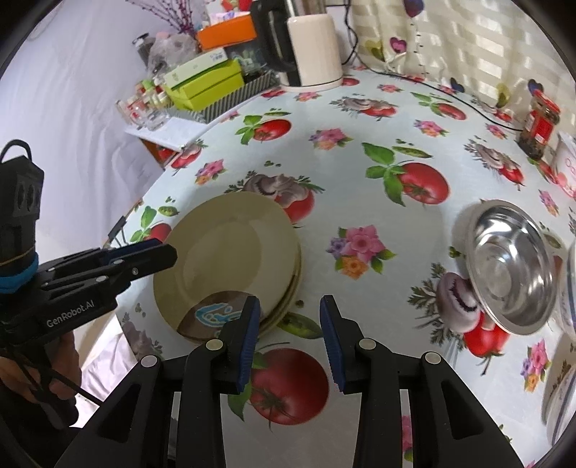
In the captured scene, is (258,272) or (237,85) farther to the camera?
(237,85)

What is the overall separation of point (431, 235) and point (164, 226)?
1.081ft

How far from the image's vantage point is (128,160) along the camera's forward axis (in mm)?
816

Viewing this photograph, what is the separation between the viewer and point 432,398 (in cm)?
4.6

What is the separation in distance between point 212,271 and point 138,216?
0.229 metres

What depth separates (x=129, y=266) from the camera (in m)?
0.118

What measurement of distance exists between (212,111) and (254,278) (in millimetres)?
413

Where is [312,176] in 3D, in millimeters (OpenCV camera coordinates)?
(29, -82, 253)

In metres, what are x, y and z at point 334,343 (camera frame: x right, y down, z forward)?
(0.019, 0.040, 0.082)

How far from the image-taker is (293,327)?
17.6 centimetres

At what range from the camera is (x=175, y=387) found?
0.202 ft

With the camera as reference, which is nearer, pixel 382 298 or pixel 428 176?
pixel 382 298

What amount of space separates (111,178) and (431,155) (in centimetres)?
120.1

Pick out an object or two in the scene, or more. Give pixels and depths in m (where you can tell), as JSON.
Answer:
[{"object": "shiny metal bowl", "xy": [511, 266]}, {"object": "blue drawing", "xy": [212, 313], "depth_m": 0.168}, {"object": "tablecloth", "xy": [360, 202], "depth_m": 0.220}, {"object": "red label", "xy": [540, 126]}]

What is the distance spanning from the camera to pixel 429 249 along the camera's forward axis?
0.177m

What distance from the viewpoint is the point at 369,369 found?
66 millimetres

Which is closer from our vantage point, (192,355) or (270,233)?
(192,355)

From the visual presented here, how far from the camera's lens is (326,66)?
0.338m
